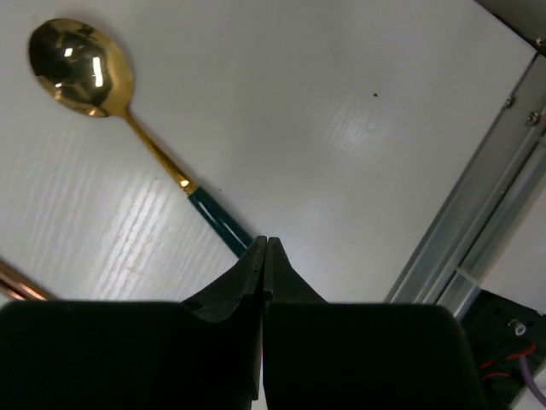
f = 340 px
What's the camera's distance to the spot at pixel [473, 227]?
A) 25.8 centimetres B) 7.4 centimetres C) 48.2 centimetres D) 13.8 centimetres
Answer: A)
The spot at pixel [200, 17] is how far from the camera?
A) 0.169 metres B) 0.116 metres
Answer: A)
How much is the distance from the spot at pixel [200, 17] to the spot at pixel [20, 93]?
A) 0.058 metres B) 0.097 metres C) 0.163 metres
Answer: B)
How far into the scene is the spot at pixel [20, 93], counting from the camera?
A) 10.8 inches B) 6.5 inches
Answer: B)
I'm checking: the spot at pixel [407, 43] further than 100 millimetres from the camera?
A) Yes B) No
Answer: A)
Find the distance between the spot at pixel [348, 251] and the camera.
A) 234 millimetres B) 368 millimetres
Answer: A)
